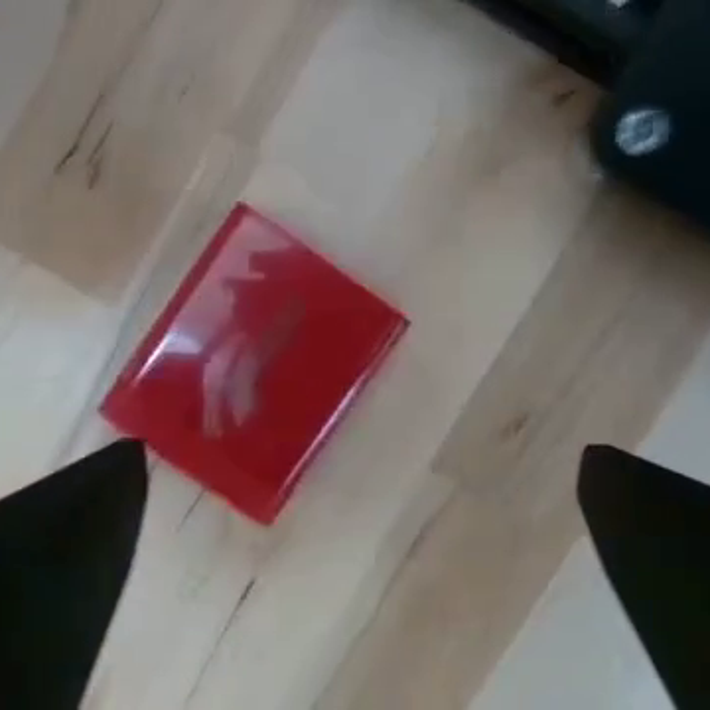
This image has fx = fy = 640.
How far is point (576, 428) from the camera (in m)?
0.166
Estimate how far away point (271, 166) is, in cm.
16.1
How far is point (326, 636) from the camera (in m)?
0.170
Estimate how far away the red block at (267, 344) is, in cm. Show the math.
Real size ~ 5.7 cm
Opposite edges: (179, 472), (326, 259)
Size in the image = sqrt((326 - 179)**2 + (472 - 259)**2) = 259 px
Depth = focal length * real size / size in the image = 640 * 5.7 / 259 = 14.1 cm
